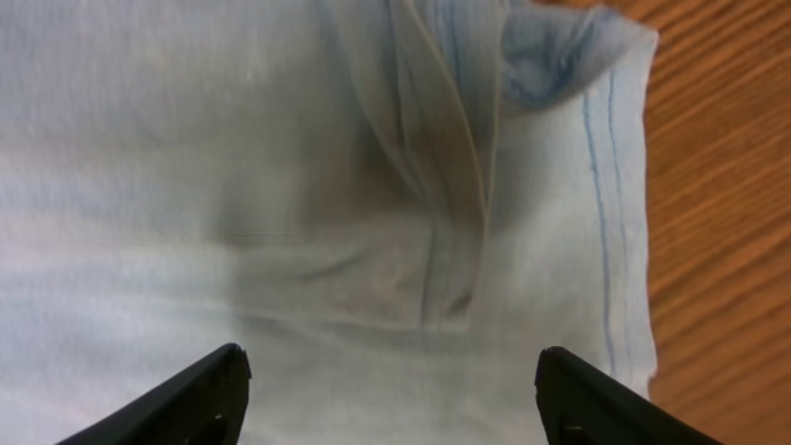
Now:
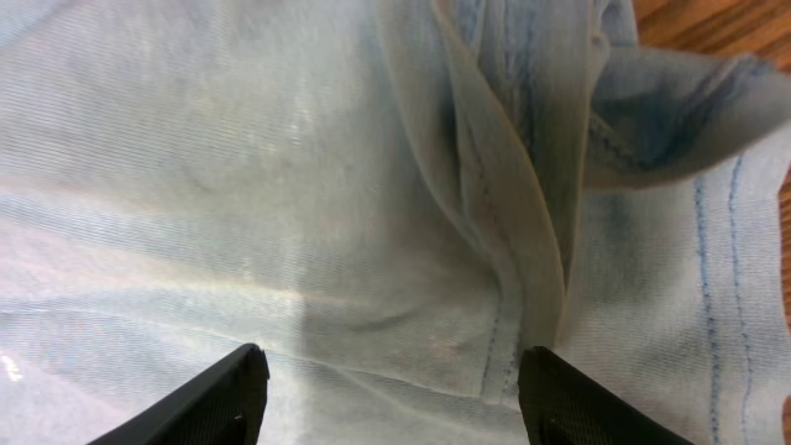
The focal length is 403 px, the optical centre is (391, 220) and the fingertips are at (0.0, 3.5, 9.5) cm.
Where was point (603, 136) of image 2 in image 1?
[510, 77]
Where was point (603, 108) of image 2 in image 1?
[508, 53]
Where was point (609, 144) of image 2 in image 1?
[515, 82]
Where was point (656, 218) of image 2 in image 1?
[555, 139]
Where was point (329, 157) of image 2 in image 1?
[283, 105]
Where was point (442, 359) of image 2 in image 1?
[385, 298]
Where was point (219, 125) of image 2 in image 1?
[171, 75]
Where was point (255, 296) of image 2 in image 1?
[200, 256]
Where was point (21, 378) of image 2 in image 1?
out of view
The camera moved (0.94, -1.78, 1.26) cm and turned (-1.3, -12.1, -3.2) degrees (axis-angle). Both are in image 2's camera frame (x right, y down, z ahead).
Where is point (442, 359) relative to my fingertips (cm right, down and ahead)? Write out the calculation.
In image 1: (385, 298)
Lens distortion: small
Without the rotation = (385, 298) rotated by (1.3, 12.1, 3.2) degrees = (467, 292)
Disparity in y = 292 - 359 = -67 px
Pixels from centre = 292 - 220 = 72 px
Depth = (focal length * move down - pixels from centre * move ahead) / disparity = (403 * (-1.78) - 72 * 1.26) / (-67) = (-717.34 - 90.72) / (-67) = -808.06 / (-67) = 12.1 cm
Right of the camera = (x - centre x) * depth / focal length = (442 - 391) * 12.1 / 403 = 1.5 cm
Down from the camera = (y - centre y) * depth / focal length = (359 - 220) * 12.1 / 403 = 4.2 cm
From the fingertips = (right, down, depth) - fingertips = (1.5, 4.2, 12.1) - (0.0, 3.5, 9.5) = (1.5, 0.7, 2.6) cm
Between the fingers? no
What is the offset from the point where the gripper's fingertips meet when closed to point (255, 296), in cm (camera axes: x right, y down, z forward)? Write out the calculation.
In image 1: (200, 256)
Lens distortion: small
Without the rotation = (200, 256) rotated by (1.3, 12.1, 3.2) degrees = (295, 237)
Disparity in y = 237 - 296 = -59 px
Pixels from centre = 237 - 220 = 17 px
Depth = (focal length * move down - pixels from centre * move ahead) / disparity = (403 * (-1.78) - 17 * 1.26) / (-59) = (-717.34 - 21.42) / (-59) = -738.76 / (-59) = 12.5 cm
Right of the camera = (x - centre x) * depth / focal length = (255 - 391) * 12.5 / 403 = -4.2 cm
Down from the camera = (y - centre y) * depth / focal length = (296 - 220) * 12.5 / 403 = 2.4 cm
From the fingertips = (right, down, depth) - fingertips = (-4.2, 2.4, 12.5) - (0.0, 3.5, 9.5) = (-4.2, -1.1, 3.0) cm
Between the fingers? no
